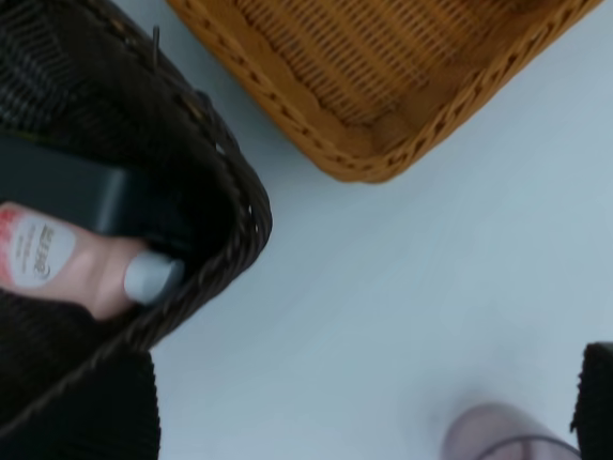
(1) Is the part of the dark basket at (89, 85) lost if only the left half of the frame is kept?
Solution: no
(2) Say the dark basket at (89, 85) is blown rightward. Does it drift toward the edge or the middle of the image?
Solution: the middle
